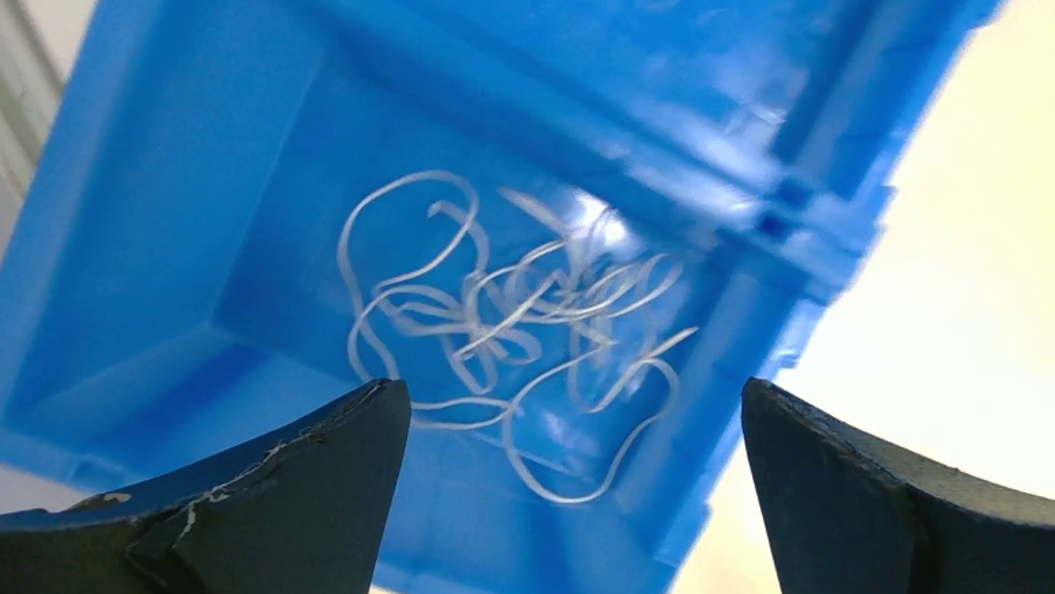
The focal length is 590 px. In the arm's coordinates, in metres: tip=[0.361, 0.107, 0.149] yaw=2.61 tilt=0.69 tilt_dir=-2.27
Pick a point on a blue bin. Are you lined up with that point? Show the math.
Blue bin: at (246, 125)
Spot straight below the gripper: (542, 307)
Error right in the picture ≈ -0.102 m
Error up in the picture ≈ 0.073 m
Picture right, in the arm's axes = (cos(yaw), sin(yaw)) = (cos(2.61), sin(2.61)) = (-0.862, 0.507)
Picture up, in the arm's axes = (-sin(yaw), cos(yaw)) = (-0.507, -0.862)
Move = error right × picture right + error up × picture up = -0.102 × (-0.862, 0.507) + 0.073 × (-0.507, -0.862) = (0.051, -0.115) m
Target = tip + move = (0.361, 0.107) + (0.051, -0.115) = (0.412, -0.008) m
Length of the move = √(0.051² + (-0.115)²) = 0.126 m
Lined up (within 0.02 m)? 0.126 ≥ 0.02, so no
